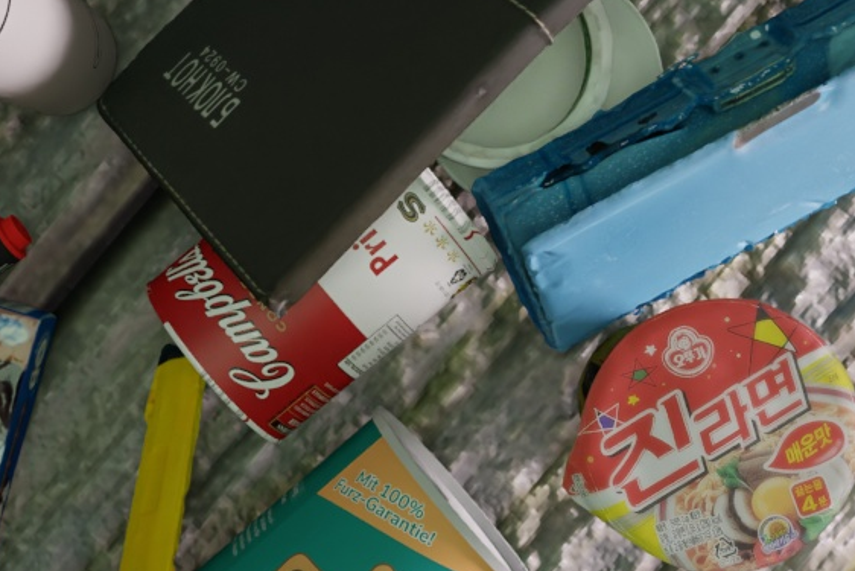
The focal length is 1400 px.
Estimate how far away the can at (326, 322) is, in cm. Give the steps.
Opposite edges: (199, 374), (439, 180)
True span ~ 12.6 cm
Apparent span = sqrt((439 - 199)**2 + (374 - 180)**2) = 309 px
Depth = focal length * true span / apparent span = 1400 * 12.6 / 309 = 57.1 cm
